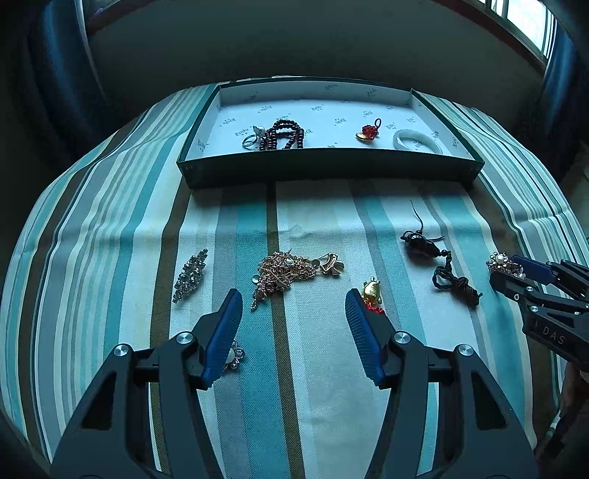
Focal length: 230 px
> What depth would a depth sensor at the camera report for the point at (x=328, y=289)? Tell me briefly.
Estimated at 14.9 centimeters.
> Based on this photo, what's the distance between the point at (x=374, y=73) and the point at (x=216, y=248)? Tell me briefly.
It comes to 78.0 centimeters.
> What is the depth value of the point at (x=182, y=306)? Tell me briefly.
Its depth is about 14.1 centimeters.
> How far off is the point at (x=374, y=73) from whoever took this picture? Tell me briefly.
It's about 58.4 centimeters away.
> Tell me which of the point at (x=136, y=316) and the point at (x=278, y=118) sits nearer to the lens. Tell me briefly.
The point at (x=136, y=316) is the nearer one.
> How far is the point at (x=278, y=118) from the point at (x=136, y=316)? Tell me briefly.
Approximately 27.4 centimeters.
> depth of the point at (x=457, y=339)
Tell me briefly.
Depth: 12.3 centimeters.
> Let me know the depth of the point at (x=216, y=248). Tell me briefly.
Close to 16.6 centimeters.
